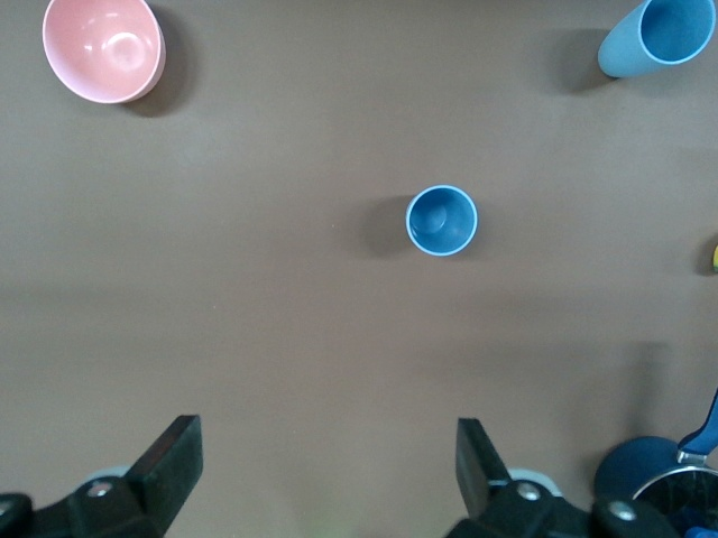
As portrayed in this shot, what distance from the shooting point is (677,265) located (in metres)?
0.60

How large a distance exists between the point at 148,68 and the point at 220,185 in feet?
0.54

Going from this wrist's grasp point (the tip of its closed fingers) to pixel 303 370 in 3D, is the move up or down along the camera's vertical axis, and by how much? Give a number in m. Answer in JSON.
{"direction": "down", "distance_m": 0.084}

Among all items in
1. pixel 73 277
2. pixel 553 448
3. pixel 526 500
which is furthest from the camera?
pixel 553 448

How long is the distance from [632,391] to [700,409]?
4.25 inches

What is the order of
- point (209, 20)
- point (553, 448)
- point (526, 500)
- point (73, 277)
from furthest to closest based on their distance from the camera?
point (553, 448) > point (73, 277) > point (209, 20) > point (526, 500)

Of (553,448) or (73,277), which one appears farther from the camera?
(553,448)

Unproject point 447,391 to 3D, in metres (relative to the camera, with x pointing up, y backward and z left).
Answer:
(-0.177, -0.633, -0.124)

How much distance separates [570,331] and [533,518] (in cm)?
58.2

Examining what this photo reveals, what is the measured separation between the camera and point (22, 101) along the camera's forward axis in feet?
1.84

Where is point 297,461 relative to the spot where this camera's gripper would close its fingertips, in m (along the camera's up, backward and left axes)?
(-0.229, -0.491, 0.086)

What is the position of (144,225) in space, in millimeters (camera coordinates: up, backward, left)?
(62, -591, 298)

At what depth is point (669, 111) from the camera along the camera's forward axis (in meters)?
0.56

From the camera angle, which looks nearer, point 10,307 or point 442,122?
point 442,122

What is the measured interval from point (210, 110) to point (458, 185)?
34.0 cm

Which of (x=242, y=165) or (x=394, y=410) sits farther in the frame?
(x=394, y=410)

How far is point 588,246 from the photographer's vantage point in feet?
1.94

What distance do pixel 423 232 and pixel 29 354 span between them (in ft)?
1.95

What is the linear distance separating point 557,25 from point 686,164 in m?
0.25

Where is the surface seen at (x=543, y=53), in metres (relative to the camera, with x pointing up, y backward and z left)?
(0.277, -0.547, -0.231)

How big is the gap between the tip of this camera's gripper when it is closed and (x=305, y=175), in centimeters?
45.8

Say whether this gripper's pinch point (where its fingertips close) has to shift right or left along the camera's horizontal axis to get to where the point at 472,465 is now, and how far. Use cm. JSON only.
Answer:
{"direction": "right", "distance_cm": 4.3}

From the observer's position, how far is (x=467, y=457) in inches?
5.20

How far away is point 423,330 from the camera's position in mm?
616

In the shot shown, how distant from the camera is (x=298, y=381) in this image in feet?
2.07

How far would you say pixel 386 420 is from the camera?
642 millimetres

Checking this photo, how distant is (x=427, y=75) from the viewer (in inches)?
21.78
